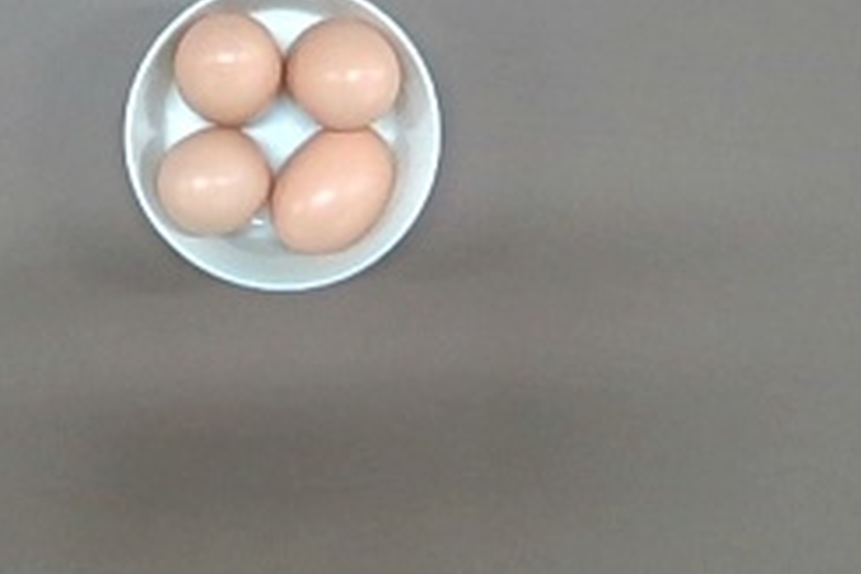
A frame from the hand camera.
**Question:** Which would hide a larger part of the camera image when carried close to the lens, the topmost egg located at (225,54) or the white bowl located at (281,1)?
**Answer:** The white bowl

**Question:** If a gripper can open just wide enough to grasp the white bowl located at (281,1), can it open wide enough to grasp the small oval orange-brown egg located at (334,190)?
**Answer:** Yes

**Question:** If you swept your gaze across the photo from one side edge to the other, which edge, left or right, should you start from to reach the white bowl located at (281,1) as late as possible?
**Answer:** Right

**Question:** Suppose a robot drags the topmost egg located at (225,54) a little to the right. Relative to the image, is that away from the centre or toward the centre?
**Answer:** Toward the centre

